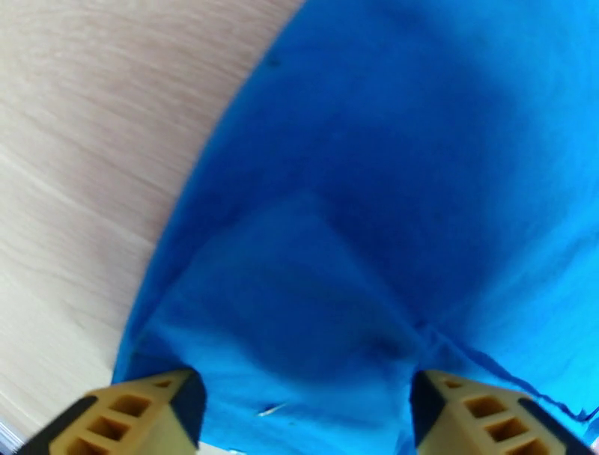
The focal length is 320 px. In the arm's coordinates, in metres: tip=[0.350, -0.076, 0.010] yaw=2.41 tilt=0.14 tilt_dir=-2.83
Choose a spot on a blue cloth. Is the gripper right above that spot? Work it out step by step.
Blue cloth: pixel (385, 217)
Where the gripper would land: (311, 388)
Gap right in the image ≈ 0.018 m
Gap up in the image ≈ 0.055 m
Image right, in the arm's axes = (cos(yaw), sin(yaw)) = (cos(2.41), sin(2.41)) = (-0.744, 0.668)
Image up, in the arm's axes = (-sin(yaw), cos(yaw)) = (-0.668, -0.744)
Move = gap right * image right + gap up * image up = 0.018 * (-0.744, 0.668) + 0.055 * (-0.668, -0.744) = (-0.050, -0.029) m
Target = tip + move = (0.350, -0.076) + (-0.050, -0.029) = (0.300, -0.105) m
Distance to move = sqrt((-0.050)^2 + (-0.029)^2) = 0.058 m
Lined up (within 0.02 m)? 0.058 >= 0.02, so no
